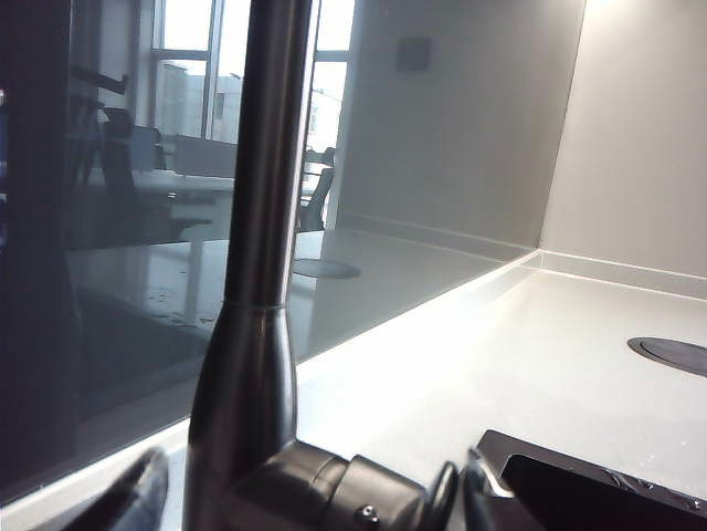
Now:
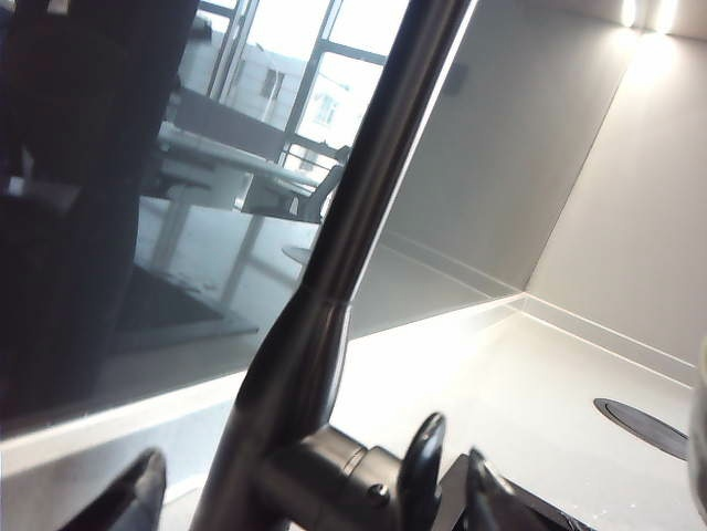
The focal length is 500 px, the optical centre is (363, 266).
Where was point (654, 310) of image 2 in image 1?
[675, 236]
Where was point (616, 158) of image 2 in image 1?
[599, 92]
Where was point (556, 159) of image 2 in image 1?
[534, 108]
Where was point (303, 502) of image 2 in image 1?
[276, 529]
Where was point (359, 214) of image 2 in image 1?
[264, 209]
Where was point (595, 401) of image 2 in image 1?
[629, 341]
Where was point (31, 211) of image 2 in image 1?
out of view
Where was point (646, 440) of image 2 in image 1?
[689, 371]
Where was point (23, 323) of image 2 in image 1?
out of view
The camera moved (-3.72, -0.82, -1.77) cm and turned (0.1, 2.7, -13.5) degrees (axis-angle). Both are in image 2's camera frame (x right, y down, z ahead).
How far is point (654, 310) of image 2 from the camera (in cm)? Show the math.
Same point in image 1: (675, 236)
Lens distortion: small
Corrected for the turn = (675, 236) rotated by (-0.1, -2.7, 13.5) degrees = (642, 307)
Disparity in x = 642 - 654 = -12 px
Pixels from centre = 642 - 363 = 279 px
Depth = (focal length * move right - pixels from centre * move ahead) / disparity = (500 * (-3.72) - 279 * (-1.77)) / (-12) = (-1860 - (-493.83)) / (-12) = -1366.17 / (-12) = 113.8 cm
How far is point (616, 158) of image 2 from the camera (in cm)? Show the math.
Same point in image 1: (599, 92)
Lens distortion: small
Corrected for the turn = (599, 92) rotated by (-0.1, -2.7, 13.5) degrees = (604, 153)
Disparity in x = 604 - 616 = -12 px
Pixels from centre = 604 - 363 = 241 px
Depth = (focal length * move right - pixels from centre * move ahead) / disparity = (500 * (-3.72) - 241 * (-1.77)) / (-12) = (-1860 - (-426.57)) / (-12) = -1433.43 / (-12) = 119.5 cm
